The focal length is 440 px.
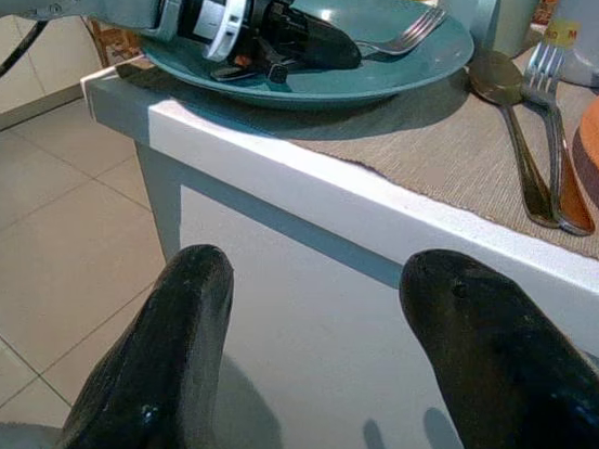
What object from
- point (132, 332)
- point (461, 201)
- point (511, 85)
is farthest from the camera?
point (511, 85)

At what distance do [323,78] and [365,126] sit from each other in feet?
0.217

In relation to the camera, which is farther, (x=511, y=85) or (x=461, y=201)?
(x=511, y=85)

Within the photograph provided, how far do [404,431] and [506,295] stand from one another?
333 millimetres

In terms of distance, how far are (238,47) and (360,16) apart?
0.481ft

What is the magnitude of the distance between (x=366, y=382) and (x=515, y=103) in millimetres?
235

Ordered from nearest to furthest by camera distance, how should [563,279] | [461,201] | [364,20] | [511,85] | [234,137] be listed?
[563,279]
[461,201]
[234,137]
[511,85]
[364,20]

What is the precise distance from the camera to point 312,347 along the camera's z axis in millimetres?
373

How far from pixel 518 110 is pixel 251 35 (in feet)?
0.603

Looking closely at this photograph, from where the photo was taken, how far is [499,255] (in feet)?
0.642

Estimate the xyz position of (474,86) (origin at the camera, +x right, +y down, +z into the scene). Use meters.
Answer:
(0.122, -0.096, 0.309)

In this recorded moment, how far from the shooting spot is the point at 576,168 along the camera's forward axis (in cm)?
24.4

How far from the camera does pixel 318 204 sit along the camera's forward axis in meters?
0.246

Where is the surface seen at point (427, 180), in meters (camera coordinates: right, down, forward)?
(0.067, -0.023, 0.234)

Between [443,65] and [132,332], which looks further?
[443,65]

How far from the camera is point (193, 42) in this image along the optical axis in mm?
319

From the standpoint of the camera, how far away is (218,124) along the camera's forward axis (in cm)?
27.4

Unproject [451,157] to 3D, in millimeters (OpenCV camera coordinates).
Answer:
(86, -38, 251)

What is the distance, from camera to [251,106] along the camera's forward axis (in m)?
0.288

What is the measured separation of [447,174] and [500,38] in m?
0.165

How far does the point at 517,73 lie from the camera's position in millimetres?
322

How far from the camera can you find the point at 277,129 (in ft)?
0.886

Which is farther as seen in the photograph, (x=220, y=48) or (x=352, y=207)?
(x=220, y=48)
